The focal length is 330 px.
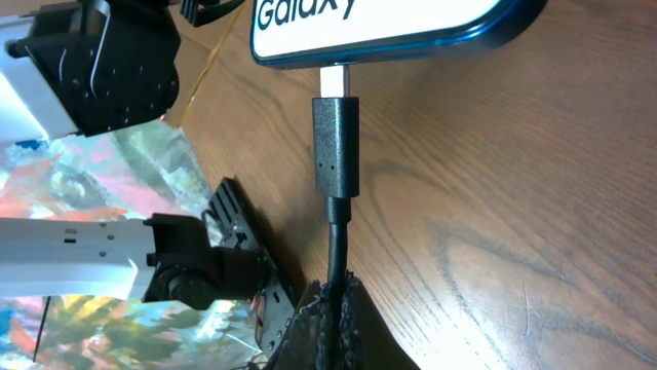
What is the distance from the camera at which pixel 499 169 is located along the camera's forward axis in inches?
11.22

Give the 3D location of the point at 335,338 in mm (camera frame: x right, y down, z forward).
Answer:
(2, 32, 68)

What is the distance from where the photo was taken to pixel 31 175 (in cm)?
76.6

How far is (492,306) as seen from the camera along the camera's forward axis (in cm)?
26.1

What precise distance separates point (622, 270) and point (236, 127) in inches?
22.44

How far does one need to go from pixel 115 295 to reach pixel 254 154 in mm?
309

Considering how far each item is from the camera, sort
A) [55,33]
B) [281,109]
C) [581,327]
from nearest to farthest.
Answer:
[55,33] → [581,327] → [281,109]

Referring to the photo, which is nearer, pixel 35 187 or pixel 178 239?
pixel 178 239

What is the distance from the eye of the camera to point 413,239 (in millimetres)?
323

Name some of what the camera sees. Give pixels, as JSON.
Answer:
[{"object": "charger cable", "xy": [338, 258]}]

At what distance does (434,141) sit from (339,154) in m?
0.271

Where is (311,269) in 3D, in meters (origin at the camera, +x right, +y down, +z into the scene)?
(-0.017, 0.105, 0.404)

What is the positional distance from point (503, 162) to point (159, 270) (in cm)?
32.4

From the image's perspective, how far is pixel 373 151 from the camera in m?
0.385

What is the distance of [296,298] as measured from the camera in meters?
0.393

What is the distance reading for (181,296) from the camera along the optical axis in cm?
32.6

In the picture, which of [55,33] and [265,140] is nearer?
[55,33]

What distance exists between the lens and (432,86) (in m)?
0.352
